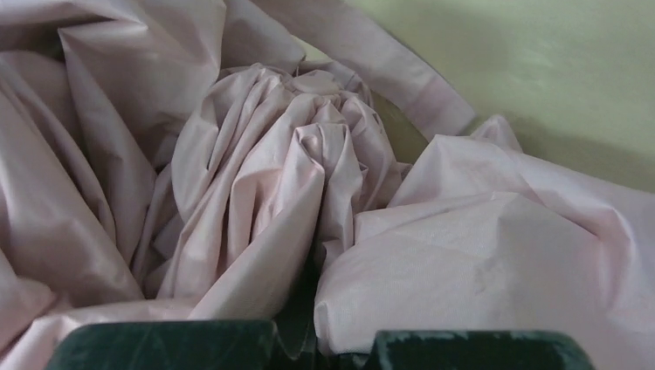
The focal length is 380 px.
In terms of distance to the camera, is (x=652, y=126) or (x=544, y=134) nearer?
(x=652, y=126)

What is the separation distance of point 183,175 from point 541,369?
0.355ft

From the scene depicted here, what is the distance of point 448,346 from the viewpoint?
0.03m

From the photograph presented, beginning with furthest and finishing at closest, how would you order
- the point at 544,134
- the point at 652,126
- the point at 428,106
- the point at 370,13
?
1. the point at 370,13
2. the point at 428,106
3. the point at 544,134
4. the point at 652,126

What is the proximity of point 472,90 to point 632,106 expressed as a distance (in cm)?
6.7

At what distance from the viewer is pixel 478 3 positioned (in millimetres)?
183

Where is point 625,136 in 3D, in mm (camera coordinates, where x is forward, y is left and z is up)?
(154, -124, 20)

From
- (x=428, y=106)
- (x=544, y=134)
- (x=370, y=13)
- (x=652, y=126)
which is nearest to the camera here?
(x=652, y=126)

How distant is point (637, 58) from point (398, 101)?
0.331ft

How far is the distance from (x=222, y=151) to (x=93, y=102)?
4.5 centimetres

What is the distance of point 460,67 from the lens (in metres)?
0.19

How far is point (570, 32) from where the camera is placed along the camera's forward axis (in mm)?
160

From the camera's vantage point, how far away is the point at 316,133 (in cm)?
11.3

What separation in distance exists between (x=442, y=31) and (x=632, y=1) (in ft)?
0.26

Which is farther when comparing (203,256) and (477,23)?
(477,23)

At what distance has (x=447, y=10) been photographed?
193mm

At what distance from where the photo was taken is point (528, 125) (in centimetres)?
17.8

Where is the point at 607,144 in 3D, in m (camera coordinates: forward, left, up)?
(0.158, -0.119, 0.017)

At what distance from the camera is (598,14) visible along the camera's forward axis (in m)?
0.15

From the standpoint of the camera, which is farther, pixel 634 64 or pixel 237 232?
pixel 634 64

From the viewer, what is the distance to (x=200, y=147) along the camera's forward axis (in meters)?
0.12

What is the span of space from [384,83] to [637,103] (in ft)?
0.35

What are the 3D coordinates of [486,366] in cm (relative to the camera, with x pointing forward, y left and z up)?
(3.0, -1.3, -1.5)
